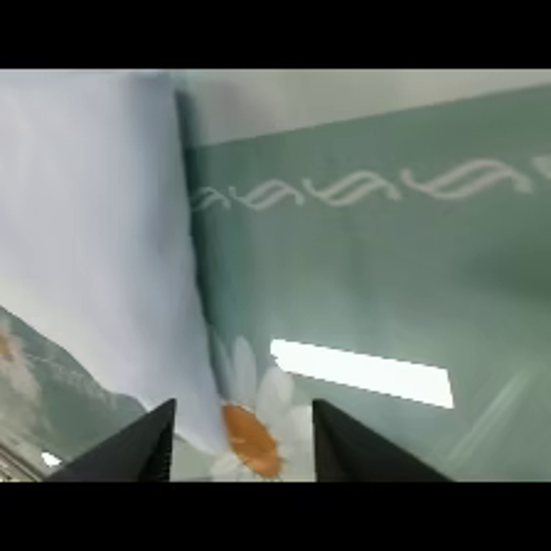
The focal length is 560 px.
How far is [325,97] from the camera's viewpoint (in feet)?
0.535

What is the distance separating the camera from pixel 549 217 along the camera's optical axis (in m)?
0.134

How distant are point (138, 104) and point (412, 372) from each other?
13.4 centimetres

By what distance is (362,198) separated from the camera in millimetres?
169

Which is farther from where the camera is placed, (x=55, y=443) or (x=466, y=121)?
(x=55, y=443)

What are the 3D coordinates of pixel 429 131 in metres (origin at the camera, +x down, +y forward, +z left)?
(-0.045, 0.146, -0.049)

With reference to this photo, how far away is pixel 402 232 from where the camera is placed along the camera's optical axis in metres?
0.164

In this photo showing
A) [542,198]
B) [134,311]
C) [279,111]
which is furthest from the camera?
[134,311]

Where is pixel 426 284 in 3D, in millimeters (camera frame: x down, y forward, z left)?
(-6, 166, -55)

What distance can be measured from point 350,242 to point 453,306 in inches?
1.48

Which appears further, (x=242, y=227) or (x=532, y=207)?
(x=242, y=227)

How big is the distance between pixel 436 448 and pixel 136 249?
13.5 cm

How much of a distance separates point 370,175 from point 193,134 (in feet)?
0.253

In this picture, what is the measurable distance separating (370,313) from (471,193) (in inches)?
2.16

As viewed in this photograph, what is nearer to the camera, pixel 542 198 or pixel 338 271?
pixel 542 198

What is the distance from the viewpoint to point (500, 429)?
16.9 centimetres

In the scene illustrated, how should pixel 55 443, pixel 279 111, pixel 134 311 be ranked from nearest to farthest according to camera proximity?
pixel 279 111, pixel 134 311, pixel 55 443

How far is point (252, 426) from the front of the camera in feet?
0.899

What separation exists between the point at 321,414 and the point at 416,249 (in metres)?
0.060

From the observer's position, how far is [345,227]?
0.178 metres

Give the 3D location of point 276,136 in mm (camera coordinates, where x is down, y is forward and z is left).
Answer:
(-55, 182, -12)

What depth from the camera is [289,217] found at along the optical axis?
19.4 cm

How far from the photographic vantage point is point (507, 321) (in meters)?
0.152
